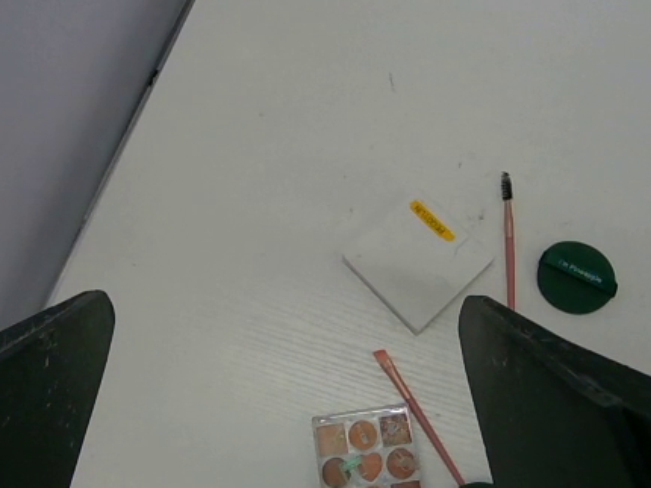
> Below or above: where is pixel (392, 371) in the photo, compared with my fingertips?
below
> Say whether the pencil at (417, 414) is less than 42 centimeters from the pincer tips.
yes
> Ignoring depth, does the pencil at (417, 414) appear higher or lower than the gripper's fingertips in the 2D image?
lower
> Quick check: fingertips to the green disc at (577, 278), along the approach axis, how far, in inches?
6.0 inches
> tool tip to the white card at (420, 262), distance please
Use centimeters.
27.8 centimeters
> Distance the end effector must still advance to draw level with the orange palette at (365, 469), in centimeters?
4.4 centimeters
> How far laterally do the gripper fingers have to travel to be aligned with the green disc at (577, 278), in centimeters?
right 18.9 centimeters
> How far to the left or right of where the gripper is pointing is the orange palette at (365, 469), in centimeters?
right 4.2 centimeters
